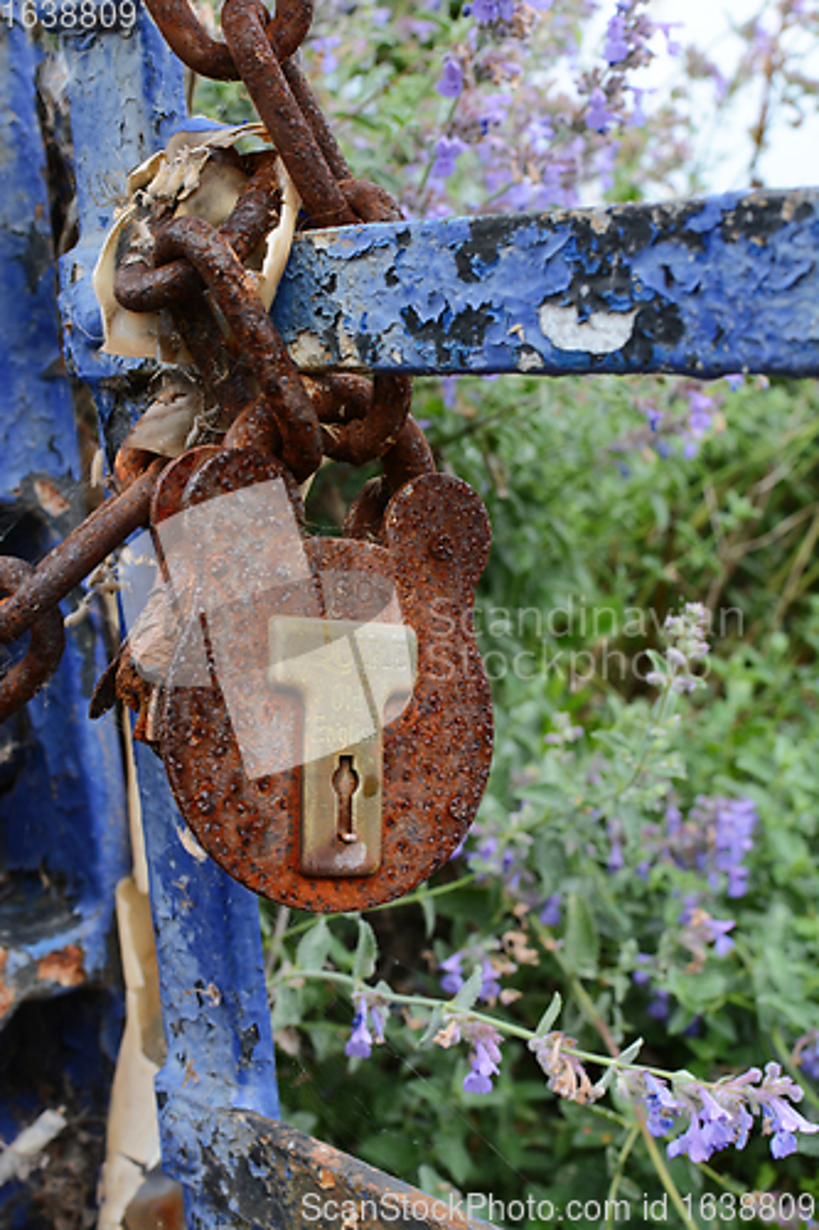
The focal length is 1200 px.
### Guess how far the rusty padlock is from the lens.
26 centimetres

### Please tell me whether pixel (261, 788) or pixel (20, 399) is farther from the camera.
Pixel (20, 399)

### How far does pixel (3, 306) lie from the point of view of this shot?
35 centimetres

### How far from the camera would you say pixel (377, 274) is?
26 centimetres

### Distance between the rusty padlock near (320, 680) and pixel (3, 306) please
17 centimetres

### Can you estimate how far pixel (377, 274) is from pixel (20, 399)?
15 centimetres

